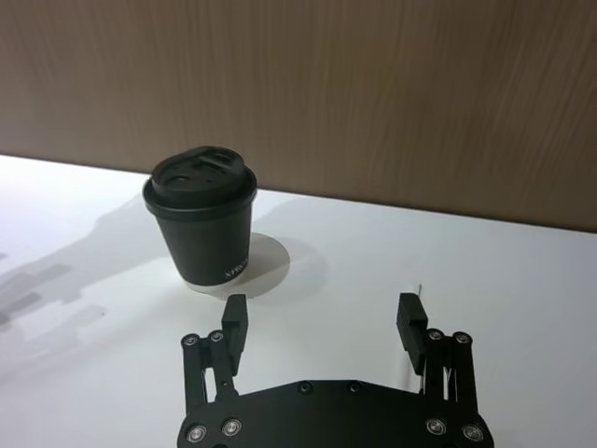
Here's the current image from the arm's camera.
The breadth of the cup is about 8 cm.
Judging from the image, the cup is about 11 cm long.
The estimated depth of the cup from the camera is 26 cm.
